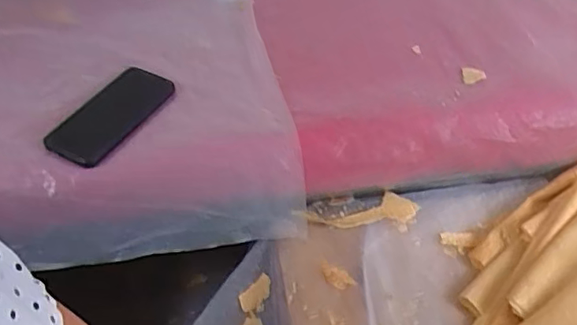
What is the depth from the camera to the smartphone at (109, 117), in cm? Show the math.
Edge pixels: (64, 158), (155, 74)
Physical span across the view ~ 15.4 cm
Apparent span = sqrt((155 - 64)**2 + (158 - 74)**2) = 124 px
Focal length ~ 570 px
Depth = focal length * physical span / apparent span = 570 * 15.4 / 124 = 70.8 cm
